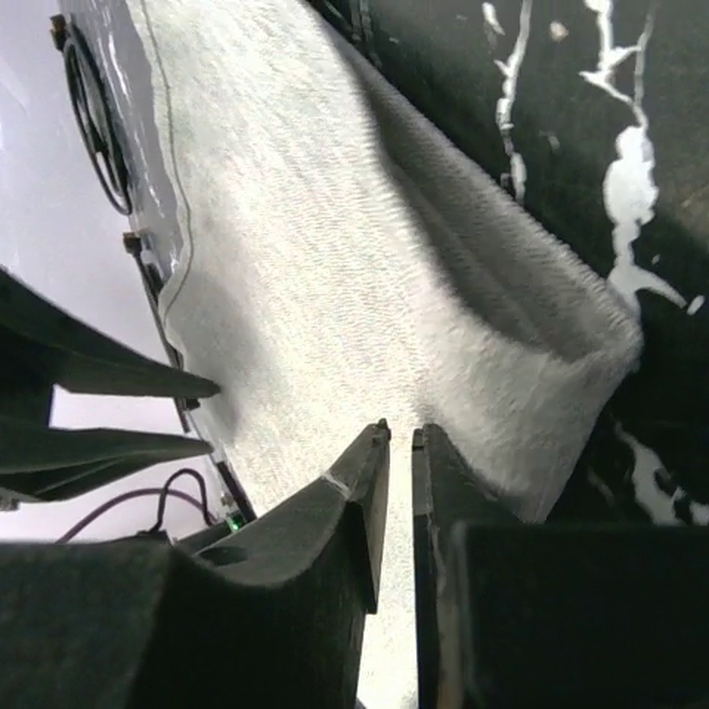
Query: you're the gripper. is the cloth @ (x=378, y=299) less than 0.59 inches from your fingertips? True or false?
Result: false
